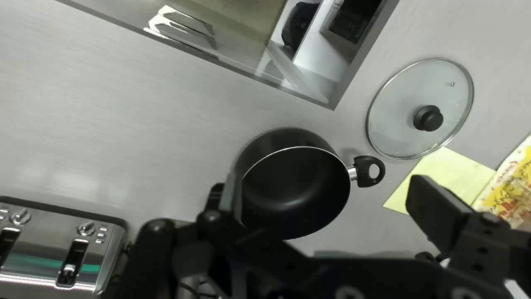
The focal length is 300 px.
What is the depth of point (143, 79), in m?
0.554
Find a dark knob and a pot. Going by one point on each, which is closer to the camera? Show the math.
Dark knob: at (428, 118), depth ≈ 65.1 cm
Pot: at (297, 177), depth ≈ 72.8 cm
Compare the depths: 65.1 < 72.8
Answer: dark knob
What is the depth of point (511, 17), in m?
0.611
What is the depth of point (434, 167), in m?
0.788
